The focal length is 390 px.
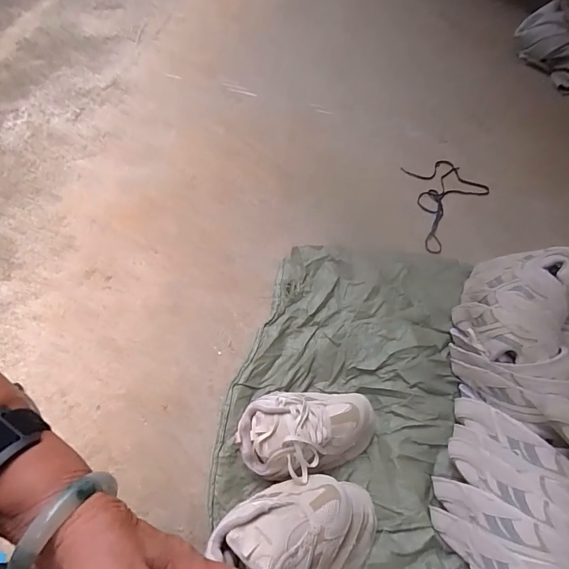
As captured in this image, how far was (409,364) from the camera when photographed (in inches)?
28.92

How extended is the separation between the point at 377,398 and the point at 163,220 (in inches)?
27.37

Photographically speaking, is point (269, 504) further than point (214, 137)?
No

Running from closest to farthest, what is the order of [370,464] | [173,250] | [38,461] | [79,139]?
[38,461] → [370,464] → [173,250] → [79,139]

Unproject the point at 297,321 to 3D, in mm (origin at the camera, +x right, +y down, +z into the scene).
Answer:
(27, 77, 800)

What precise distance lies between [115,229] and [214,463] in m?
0.649

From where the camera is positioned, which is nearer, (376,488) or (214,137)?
(376,488)

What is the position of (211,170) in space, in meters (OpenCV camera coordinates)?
(-0.212, -0.331, 1.131)

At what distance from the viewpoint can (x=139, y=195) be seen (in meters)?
1.081

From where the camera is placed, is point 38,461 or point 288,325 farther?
point 288,325

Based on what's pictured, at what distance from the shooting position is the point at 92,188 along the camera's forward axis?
3.577 ft

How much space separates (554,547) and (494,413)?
0.608ft

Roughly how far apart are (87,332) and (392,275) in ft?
2.187

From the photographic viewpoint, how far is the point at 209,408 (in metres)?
0.733

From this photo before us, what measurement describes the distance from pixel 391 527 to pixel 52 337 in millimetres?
743

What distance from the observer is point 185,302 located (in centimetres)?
88.4

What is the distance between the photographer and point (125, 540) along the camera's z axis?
0.211m

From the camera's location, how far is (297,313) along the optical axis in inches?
31.96

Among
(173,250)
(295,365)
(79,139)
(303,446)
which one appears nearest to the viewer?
(303,446)

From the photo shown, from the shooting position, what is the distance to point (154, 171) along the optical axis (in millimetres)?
1136

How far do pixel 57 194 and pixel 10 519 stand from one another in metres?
1.062

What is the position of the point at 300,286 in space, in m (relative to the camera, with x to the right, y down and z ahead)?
(0.035, 0.005, 0.861)

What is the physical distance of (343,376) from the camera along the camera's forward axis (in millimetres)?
748
